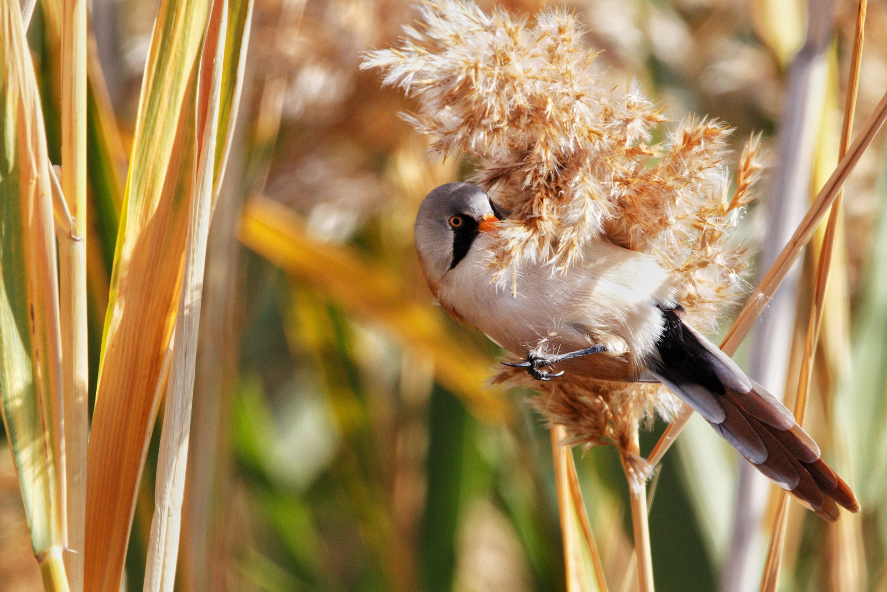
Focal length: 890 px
If I'm looking through this camera, how far away is the bearded reedling bird?
Roughly 23.6 centimeters.
